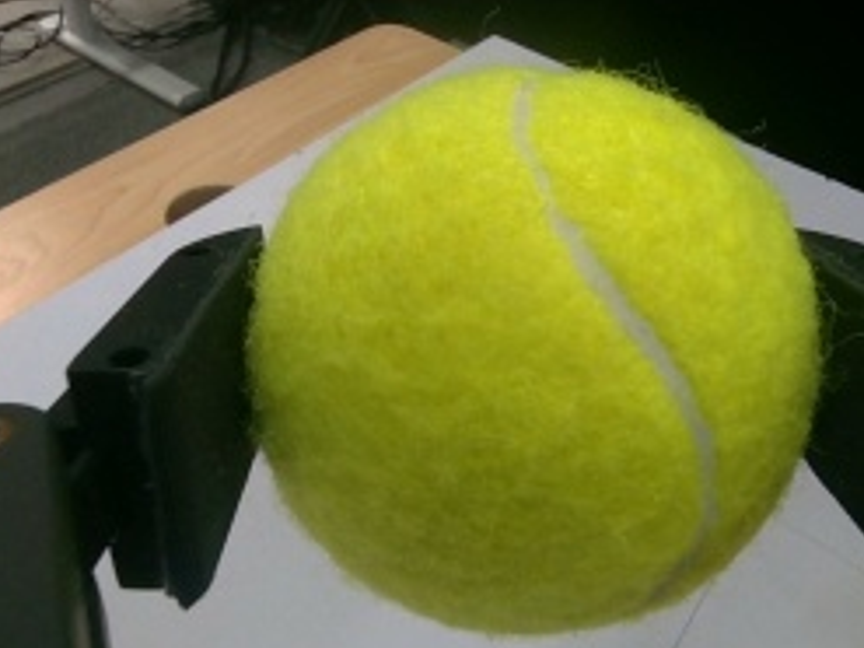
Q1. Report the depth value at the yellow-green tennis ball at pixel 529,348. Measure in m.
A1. 0.07 m

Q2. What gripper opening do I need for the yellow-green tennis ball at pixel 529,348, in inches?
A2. 3 in

